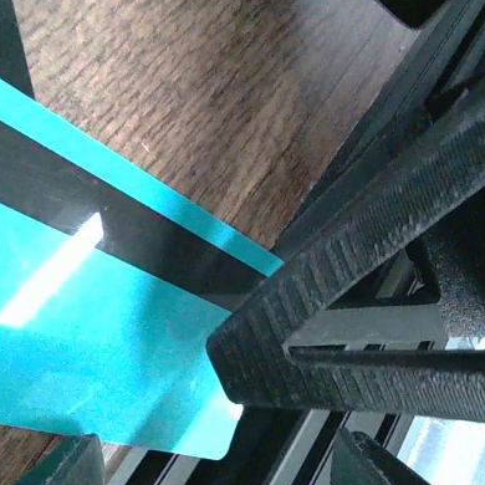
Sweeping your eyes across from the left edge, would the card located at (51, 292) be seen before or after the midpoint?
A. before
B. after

A.

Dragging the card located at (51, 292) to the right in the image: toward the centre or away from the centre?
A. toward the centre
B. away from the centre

A.

